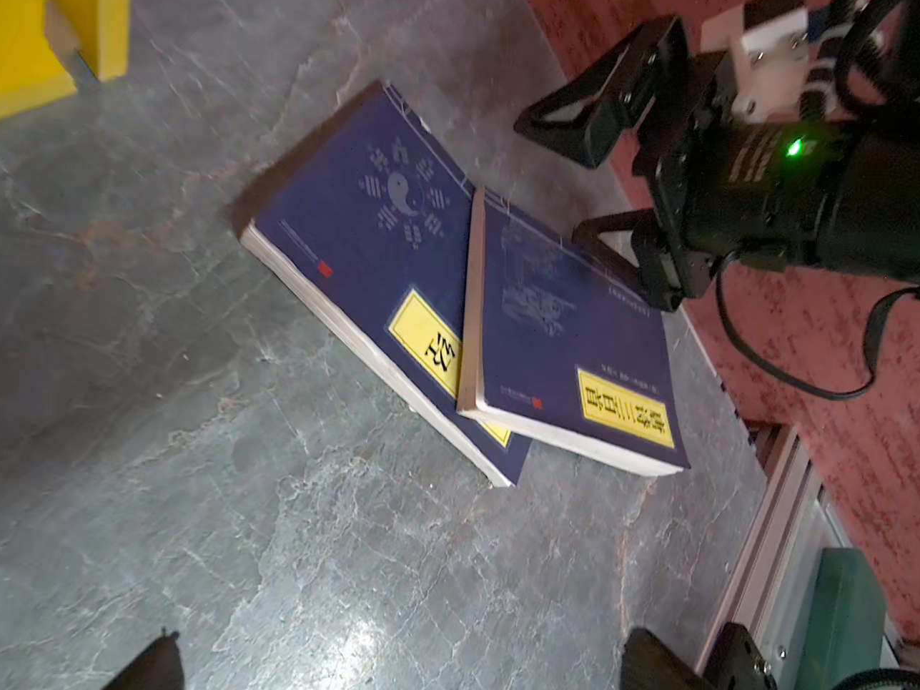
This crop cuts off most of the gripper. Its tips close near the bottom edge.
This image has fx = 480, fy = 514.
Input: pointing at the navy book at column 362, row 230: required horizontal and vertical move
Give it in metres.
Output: left 0.017 and up 0.043
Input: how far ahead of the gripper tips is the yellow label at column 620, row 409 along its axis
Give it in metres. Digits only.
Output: 0.203
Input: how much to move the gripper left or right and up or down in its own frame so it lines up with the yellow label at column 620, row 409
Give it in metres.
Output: right 0.140 and down 0.062
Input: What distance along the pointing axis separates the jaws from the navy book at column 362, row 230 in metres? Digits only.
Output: 0.190
